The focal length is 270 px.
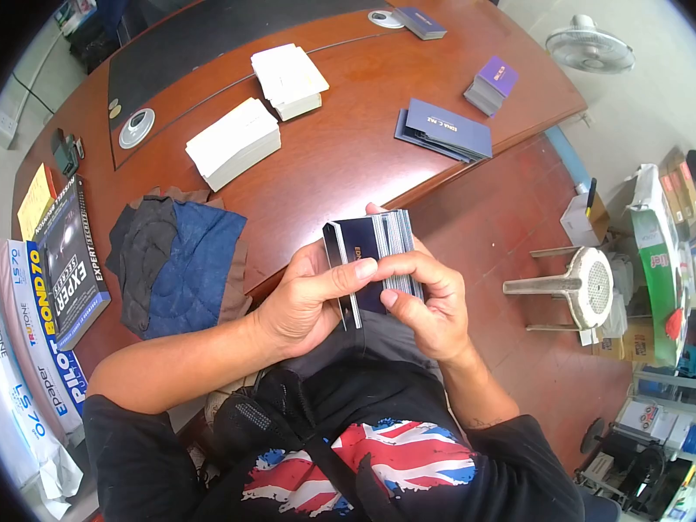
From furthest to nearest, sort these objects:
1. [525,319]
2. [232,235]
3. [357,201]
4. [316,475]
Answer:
[525,319]
[357,201]
[232,235]
[316,475]

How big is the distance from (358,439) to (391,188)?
270 mm

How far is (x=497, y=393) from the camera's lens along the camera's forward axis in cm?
26.5

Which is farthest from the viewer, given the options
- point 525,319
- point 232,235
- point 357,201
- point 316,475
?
point 525,319

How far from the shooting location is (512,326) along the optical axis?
1.099 meters

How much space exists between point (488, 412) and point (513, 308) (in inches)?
41.56

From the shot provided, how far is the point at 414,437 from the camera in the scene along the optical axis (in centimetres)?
23.0

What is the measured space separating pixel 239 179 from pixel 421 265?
0.211 m

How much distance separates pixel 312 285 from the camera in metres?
0.192

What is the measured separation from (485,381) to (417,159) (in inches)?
10.93

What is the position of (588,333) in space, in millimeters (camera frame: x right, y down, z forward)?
(1460, 427, 1079)

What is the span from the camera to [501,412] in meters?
0.269

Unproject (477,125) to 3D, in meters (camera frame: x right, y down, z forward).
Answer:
(0.167, -0.182, 0.288)

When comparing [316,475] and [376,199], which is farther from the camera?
[376,199]

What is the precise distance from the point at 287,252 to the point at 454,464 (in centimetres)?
26.6

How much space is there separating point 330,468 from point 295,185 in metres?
0.286

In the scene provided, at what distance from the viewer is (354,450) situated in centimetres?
21.4

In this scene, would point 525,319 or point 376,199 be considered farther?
point 525,319

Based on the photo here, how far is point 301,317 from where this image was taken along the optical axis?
195mm

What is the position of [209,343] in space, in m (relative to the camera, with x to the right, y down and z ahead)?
(-0.123, 0.070, 0.204)

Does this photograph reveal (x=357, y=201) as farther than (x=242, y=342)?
Yes

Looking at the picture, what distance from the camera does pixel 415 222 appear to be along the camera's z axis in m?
1.110

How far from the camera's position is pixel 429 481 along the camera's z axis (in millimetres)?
163
